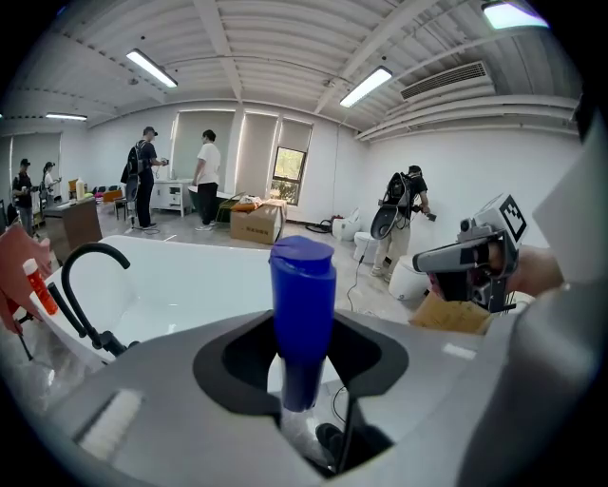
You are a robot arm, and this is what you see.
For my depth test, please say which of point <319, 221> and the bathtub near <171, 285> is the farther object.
Point <319, 221>.
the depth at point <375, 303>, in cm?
148.2 centimetres.
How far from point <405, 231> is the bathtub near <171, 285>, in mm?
2462 millimetres.
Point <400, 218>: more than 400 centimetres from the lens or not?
Nope.
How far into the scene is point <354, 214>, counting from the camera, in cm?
336.0 centimetres.
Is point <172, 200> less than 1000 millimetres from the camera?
Nope.
